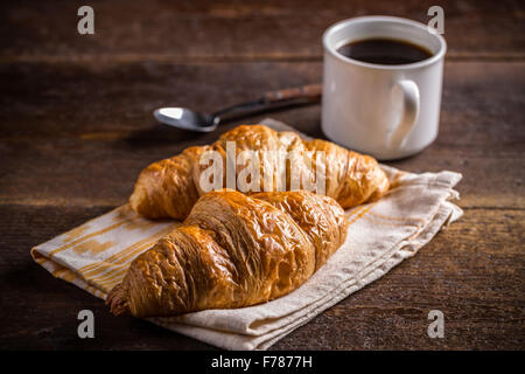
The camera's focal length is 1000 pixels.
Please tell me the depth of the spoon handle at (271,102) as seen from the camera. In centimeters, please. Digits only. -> 75.1
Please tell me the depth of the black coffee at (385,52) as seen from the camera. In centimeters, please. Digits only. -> 68.9
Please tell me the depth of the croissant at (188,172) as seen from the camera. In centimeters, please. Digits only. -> 61.4
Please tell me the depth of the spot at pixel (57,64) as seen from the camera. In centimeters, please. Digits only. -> 80.9
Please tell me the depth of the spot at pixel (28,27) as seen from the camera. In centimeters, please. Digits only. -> 86.7
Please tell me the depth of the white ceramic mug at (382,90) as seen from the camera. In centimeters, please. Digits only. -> 65.6
